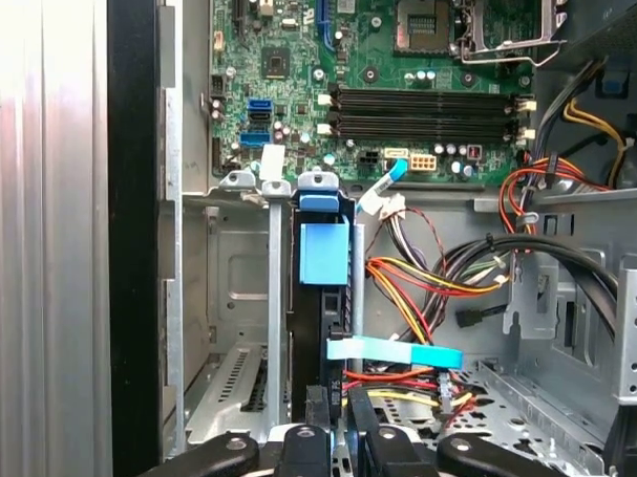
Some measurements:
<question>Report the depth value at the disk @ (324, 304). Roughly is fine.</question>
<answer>Around 7 in.</answer>
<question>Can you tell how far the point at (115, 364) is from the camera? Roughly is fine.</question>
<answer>It's 6 in away.</answer>
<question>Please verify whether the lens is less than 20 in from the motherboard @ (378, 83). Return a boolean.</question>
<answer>true</answer>
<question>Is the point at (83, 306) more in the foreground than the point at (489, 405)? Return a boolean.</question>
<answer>false</answer>
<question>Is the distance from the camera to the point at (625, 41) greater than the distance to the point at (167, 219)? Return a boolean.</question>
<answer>true</answer>
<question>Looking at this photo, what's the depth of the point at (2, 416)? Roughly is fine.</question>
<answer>The camera is 13 in from the point at (2, 416).</answer>
